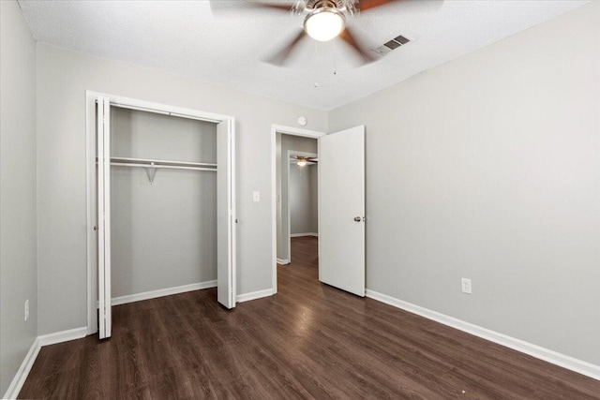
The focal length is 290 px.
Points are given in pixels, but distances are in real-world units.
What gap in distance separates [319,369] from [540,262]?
184 cm

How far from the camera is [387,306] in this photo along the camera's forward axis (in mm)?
3232

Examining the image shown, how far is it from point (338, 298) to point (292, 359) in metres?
1.43

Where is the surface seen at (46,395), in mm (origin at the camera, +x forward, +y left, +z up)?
(1770, 1564, -1208)

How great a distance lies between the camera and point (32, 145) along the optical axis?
2.21m

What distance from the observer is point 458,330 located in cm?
263

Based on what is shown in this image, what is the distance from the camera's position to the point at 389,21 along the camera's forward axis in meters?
2.07

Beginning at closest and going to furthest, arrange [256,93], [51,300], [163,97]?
[51,300] < [163,97] < [256,93]

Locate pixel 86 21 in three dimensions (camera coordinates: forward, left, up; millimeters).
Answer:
(2092, 1555, 1305)

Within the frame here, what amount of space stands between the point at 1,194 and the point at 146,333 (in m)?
1.60

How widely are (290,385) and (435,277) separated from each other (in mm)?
1788

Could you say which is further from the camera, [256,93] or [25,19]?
[256,93]

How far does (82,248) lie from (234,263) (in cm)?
140

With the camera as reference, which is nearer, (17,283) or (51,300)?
(17,283)

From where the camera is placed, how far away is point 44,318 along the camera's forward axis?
93.0 inches

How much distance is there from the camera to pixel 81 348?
91.8 inches

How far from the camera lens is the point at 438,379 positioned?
1.92 meters

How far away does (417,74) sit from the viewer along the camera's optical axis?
300 cm

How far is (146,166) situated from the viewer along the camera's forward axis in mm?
3311

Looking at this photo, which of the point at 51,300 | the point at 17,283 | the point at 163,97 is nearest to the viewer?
the point at 17,283

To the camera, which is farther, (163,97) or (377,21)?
(163,97)

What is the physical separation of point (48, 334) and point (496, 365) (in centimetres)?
351

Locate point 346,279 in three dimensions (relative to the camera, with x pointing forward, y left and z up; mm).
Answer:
(3707, -600, -1030)
